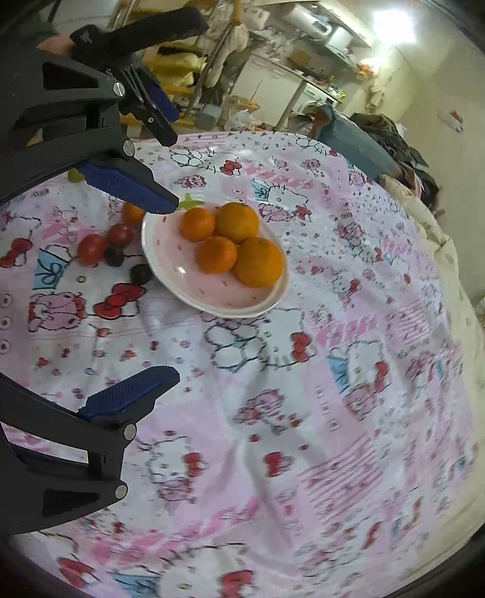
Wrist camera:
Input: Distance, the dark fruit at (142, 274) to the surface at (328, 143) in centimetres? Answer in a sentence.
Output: In the real scene, the dark fruit at (142, 274) and the surface at (328, 143) are separated by 56.7 cm, point to point.
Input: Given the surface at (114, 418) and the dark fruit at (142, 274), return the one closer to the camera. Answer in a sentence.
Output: Depth-wise, of the surface at (114, 418) and the dark fruit at (142, 274), the nearer is the surface at (114, 418).
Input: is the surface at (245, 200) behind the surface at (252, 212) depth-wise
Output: Yes
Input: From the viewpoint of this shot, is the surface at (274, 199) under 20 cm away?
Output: No
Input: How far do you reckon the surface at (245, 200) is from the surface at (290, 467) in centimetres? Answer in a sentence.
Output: The surface at (245, 200) and the surface at (290, 467) sit about 37.4 cm from each other.
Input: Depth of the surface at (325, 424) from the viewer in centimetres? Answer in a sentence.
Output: In this image, the depth of the surface at (325, 424) is roughly 20.8 cm.
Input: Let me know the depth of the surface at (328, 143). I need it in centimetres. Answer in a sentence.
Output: Relative to the camera, the surface at (328, 143) sits at a depth of 48.6 cm.
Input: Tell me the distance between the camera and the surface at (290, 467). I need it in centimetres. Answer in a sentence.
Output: The estimated depth of the surface at (290, 467) from the camera is 17.6 cm.
